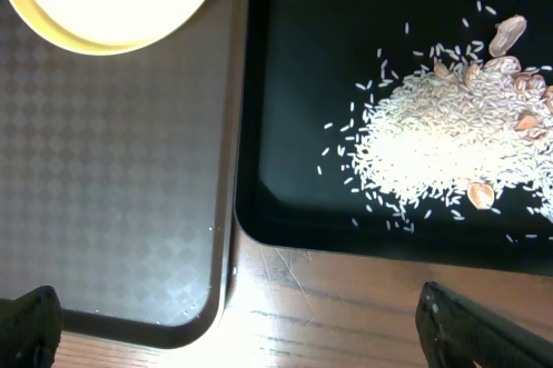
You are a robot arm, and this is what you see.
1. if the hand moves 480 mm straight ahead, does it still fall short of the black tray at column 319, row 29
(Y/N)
N.
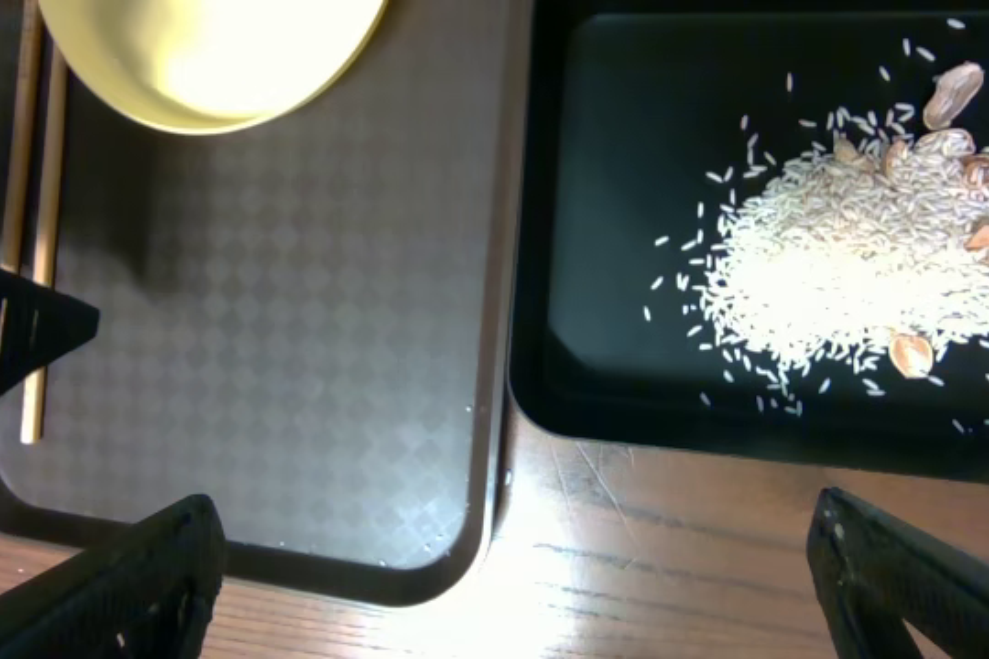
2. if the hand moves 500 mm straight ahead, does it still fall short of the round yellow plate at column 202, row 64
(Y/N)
N.
